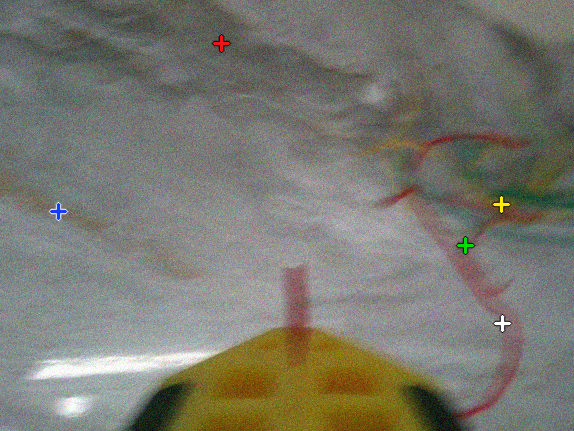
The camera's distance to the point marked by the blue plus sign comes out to 16.6cm.
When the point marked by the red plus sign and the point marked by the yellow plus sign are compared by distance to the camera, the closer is the point marked by the red plus sign.
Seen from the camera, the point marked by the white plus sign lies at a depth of 30.9cm.
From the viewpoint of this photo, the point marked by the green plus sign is 28.2cm away.
